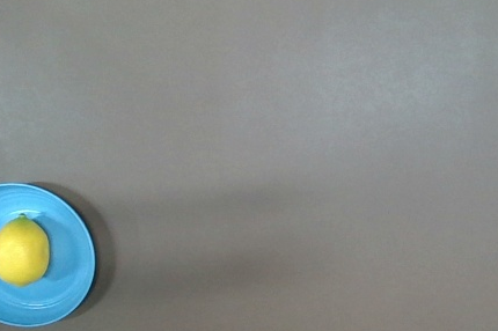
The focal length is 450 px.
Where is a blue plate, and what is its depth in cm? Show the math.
Pixel: (37, 303)
Edge pixels: (19, 184), (19, 325)
Size in pixels = 325 - 184 = 141 px
Physical size ≈ 19.5 cm
Distance = focal length · physical size / size in pixels = 450 · 19.5 / 141 = 62.2 cm
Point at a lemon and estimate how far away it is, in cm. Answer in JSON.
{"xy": [20, 256], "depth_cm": 55.2}
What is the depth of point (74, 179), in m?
0.598
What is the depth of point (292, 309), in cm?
63.2
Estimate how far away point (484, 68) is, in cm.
57.8
